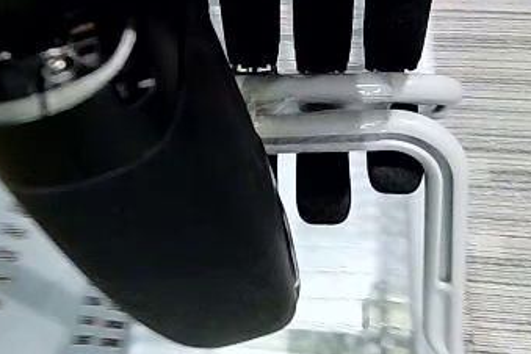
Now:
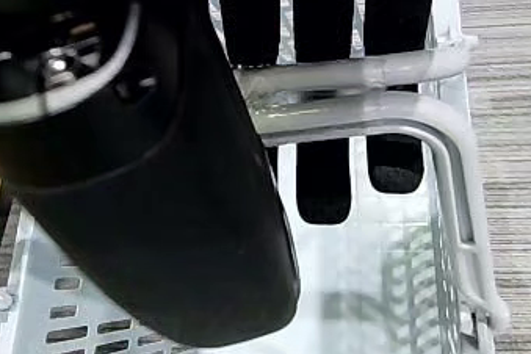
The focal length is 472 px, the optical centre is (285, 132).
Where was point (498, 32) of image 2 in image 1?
[499, 104]
